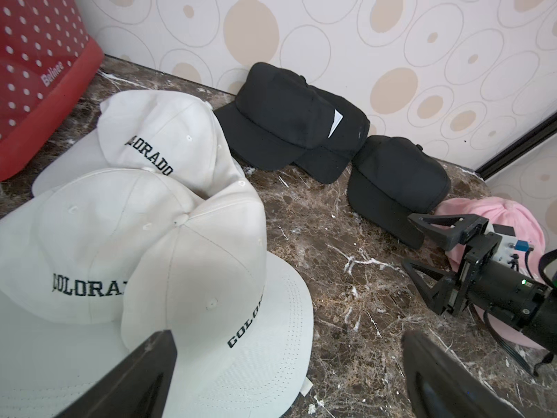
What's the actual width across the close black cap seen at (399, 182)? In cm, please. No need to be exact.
18

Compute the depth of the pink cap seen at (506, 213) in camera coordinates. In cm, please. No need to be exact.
42

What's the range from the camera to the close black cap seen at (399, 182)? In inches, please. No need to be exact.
18

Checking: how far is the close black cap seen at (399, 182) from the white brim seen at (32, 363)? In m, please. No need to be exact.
0.54

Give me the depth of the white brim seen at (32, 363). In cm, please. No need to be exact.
19

